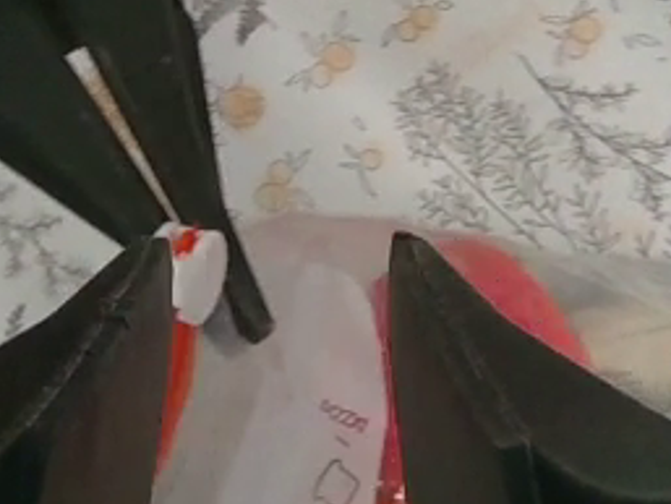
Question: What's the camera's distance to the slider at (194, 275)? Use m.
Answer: about 0.175 m

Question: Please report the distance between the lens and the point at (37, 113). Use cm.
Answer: about 16.3 cm

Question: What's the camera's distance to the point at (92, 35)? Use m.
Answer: about 0.164 m

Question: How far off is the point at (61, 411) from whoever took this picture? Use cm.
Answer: about 8.4 cm

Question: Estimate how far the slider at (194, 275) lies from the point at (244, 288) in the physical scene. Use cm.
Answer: about 1.9 cm

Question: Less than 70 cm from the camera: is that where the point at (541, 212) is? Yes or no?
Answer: yes

